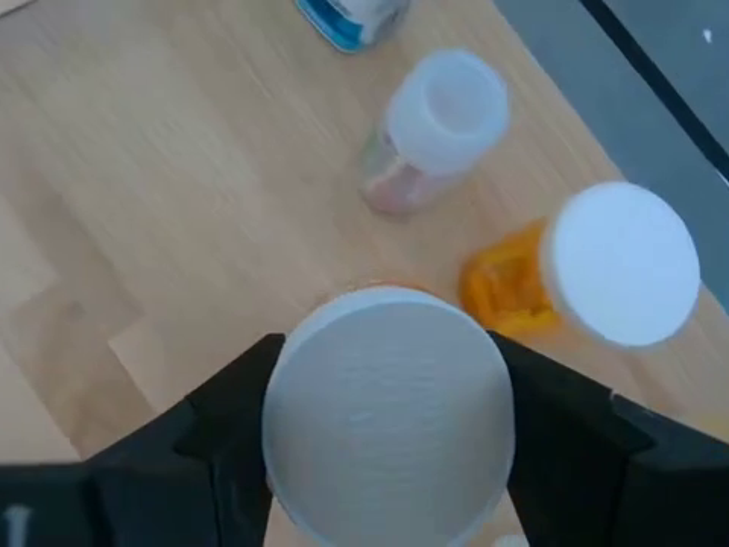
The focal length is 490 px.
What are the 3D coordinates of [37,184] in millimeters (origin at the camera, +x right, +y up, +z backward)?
(-210, 57, -301)

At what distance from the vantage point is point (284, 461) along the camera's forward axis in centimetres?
8.1

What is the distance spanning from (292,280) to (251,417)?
0.11m

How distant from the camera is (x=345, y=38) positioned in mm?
192

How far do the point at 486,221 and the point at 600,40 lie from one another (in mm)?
1649

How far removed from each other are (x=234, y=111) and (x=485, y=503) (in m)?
0.16

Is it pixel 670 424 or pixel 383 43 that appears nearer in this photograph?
pixel 670 424

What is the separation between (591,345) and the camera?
0.672 feet

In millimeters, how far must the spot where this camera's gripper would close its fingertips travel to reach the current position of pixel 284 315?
77

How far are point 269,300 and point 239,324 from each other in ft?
0.05

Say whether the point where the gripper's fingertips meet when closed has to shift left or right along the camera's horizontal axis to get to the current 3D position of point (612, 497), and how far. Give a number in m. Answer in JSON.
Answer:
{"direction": "right", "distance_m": 0.028}

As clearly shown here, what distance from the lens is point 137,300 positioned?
168 millimetres

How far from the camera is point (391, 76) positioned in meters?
0.20

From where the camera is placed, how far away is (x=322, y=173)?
0.19 m

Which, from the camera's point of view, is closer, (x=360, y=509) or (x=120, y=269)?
(x=360, y=509)

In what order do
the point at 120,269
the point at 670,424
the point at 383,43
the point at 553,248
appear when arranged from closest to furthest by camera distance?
the point at 670,424 → the point at 553,248 → the point at 120,269 → the point at 383,43

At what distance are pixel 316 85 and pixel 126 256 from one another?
3.88 inches

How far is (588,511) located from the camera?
0.07 meters

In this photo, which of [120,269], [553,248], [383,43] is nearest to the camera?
[553,248]

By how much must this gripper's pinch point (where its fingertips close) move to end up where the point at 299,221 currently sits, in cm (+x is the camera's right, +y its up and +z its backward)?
(-2.9, 3.8, -7.6)

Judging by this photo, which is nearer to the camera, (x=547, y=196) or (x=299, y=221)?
(x=299, y=221)

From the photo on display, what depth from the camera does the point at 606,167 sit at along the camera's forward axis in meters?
0.22

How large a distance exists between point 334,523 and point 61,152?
0.526 feet

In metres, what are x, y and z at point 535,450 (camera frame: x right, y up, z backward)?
(0.029, -0.030, -0.084)

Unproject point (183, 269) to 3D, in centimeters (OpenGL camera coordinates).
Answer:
(-6.5, 0.1, -17.3)

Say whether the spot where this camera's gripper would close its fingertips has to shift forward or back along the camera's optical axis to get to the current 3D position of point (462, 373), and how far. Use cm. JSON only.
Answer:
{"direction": "back", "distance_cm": 2.4}

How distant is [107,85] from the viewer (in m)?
0.18
